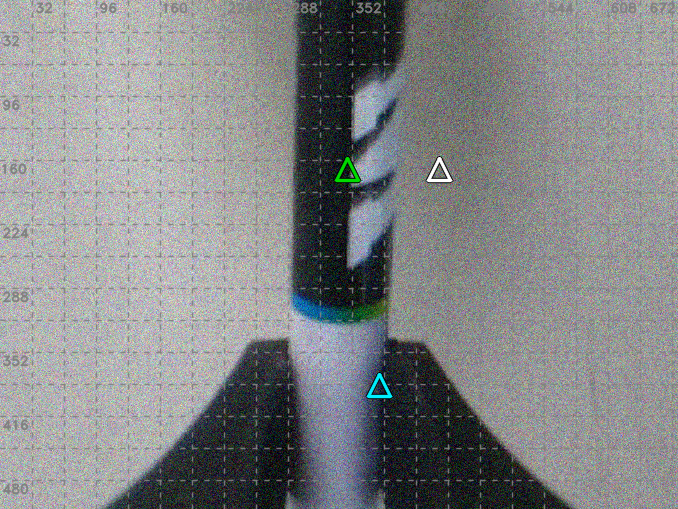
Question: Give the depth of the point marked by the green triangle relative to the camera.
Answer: 89 mm.

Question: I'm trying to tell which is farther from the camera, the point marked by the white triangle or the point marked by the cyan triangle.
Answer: The point marked by the white triangle.

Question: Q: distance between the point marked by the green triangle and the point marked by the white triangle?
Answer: 71 mm.

